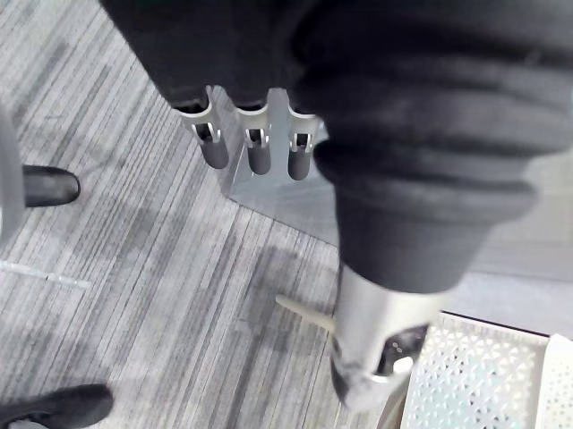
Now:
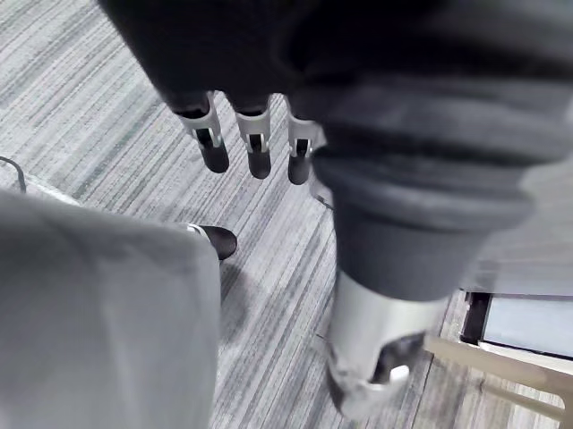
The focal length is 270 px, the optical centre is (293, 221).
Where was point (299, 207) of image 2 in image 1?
[212, 210]
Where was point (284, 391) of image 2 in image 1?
[216, 370]
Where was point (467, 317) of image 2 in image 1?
hidden
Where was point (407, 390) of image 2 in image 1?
[316, 341]
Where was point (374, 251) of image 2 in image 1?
on the gripper
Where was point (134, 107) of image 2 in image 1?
out of view
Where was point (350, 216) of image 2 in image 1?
on the gripper
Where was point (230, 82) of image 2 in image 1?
on the gripper
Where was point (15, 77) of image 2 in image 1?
out of view
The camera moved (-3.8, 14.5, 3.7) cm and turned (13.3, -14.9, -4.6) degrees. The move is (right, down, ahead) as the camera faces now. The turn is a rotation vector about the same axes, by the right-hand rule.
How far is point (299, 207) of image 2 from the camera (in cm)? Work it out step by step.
In image 1: (212, 210)
Lens distortion: small
With the camera's turn undone = (212, 210) rotated by (-13.3, 14.9, 4.6) degrees = (283, 269)
Parallax in y = 269 - 207 = 62 px
Pixels from centre = 269 - 221 = 48 px
Depth = (focal length · move down - pixels from centre · move ahead) / parallax = (270 · 14.5 - 48 · 3.7) / 62 = (3915 - 177.6) / 62 = 3737.4 / 62 = 60.3 cm
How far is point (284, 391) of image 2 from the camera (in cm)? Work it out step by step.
In image 1: (216, 370)
Lens distortion: small
With the camera's turn undone = (216, 370) rotated by (-13.3, 14.9, 4.6) degrees = (266, 450)
Parallax in y = 450 - 391 = 59 px
Pixels from centre = 450 - 221 = 229 px
Depth = (focal length · move down - pixels from centre · move ahead) / parallax = (270 · 14.5 - 229 · 3.7) / 59 = (3915 - 847.3) / 59 = 3067.7 / 59 = 52.0 cm
